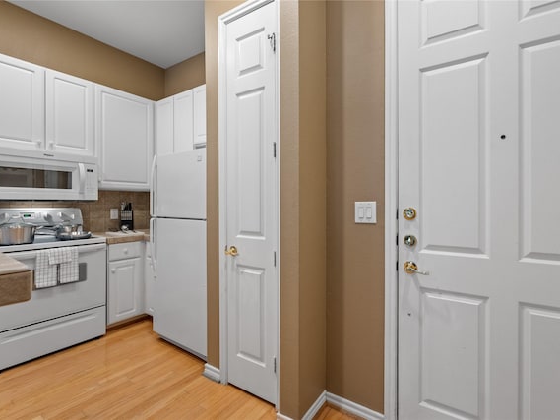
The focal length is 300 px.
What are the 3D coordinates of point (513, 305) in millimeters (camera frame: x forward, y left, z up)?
(1192, -976, -398)

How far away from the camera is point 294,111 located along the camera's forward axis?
148 cm

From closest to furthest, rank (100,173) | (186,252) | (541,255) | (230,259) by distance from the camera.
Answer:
1. (541,255)
2. (230,259)
3. (186,252)
4. (100,173)

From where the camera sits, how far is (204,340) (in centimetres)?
214

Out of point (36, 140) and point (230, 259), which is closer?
point (230, 259)

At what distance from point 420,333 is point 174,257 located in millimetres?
1776

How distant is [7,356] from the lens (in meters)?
2.14

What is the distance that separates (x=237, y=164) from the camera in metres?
1.81

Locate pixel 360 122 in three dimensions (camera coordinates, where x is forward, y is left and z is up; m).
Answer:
(1.57, -0.44, 0.47)

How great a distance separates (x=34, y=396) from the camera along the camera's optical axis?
1.86 m

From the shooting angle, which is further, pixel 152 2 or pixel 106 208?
pixel 106 208

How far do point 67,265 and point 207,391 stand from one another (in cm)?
150

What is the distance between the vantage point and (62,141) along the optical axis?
8.67ft

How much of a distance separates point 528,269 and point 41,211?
3.53m

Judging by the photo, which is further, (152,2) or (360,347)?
(152,2)

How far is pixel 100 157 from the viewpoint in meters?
2.88

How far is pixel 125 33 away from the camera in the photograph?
293cm

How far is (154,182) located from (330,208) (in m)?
1.56

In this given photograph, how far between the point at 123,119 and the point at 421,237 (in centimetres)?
297

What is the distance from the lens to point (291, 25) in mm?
1493

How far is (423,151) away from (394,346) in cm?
97

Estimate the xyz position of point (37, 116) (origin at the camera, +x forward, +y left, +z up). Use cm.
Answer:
(249, 197, 76)

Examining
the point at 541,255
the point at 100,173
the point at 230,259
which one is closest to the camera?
the point at 541,255
